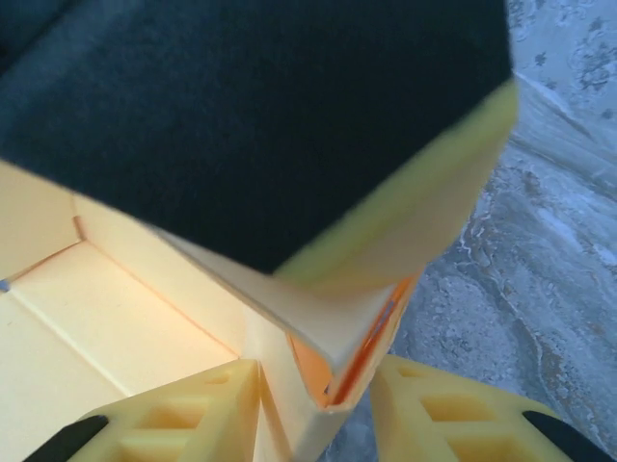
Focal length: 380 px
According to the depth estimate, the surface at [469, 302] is 20.0 centimetres from the camera.
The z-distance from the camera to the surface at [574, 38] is 37.5 centimetres.
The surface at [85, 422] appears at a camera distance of 6.3 centimetres.
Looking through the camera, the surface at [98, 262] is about 18.1 centimetres away.
